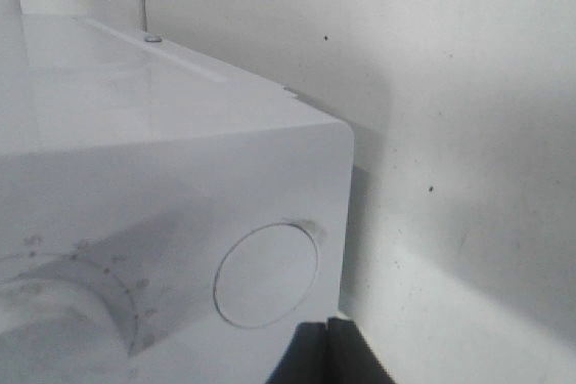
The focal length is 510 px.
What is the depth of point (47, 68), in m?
0.18
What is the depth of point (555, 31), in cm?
11.3
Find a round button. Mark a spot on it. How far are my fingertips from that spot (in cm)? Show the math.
Where the fingertips would meet: pixel (324, 359), depth: about 12.0 cm
Round button: pixel (265, 276), depth: about 15.1 cm
Forward = object depth - fingertip depth = 15.1 - 12.0 = 3.1 cm
Right of the fingertips: about -1.7 cm
Down from the fingertips: about -1.6 cm
Total distance = sqrt(forward^2 + right^2 + down^2) = sqrt(3.1^2 + (-1.7)^2 + (-1.6)^2) = 3.9 cm
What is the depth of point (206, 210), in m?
0.13
